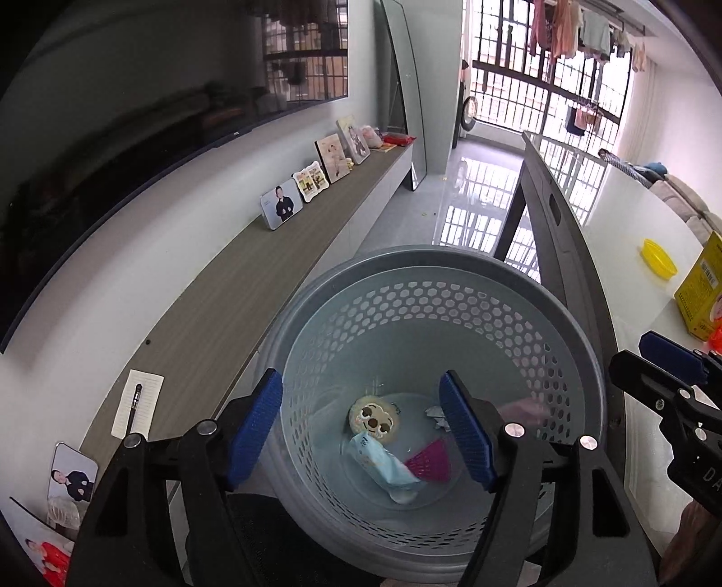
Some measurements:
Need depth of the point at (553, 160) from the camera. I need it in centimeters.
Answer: 46.8 centimeters
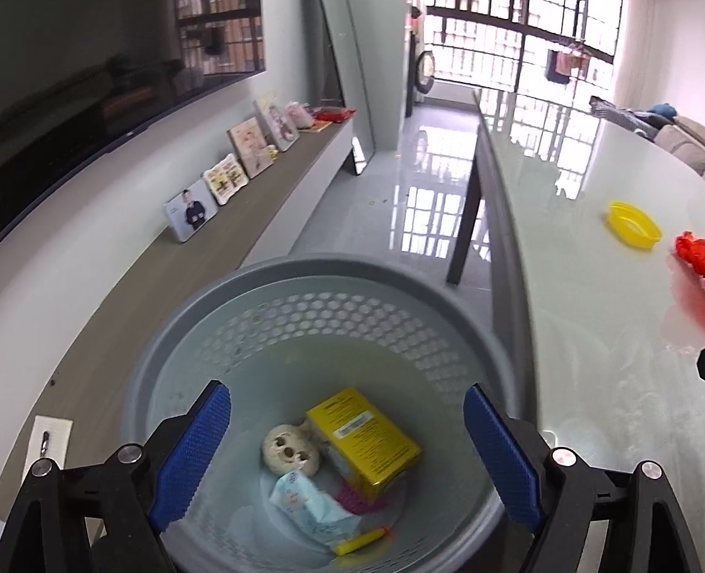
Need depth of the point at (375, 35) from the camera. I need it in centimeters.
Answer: 171.8 centimeters
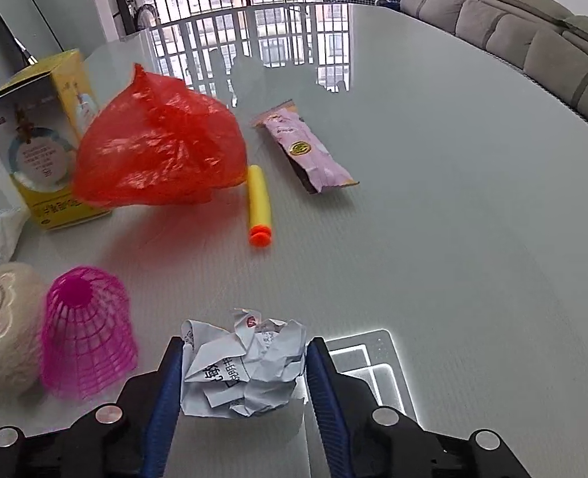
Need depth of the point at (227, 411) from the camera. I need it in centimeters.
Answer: 10.2 centimeters
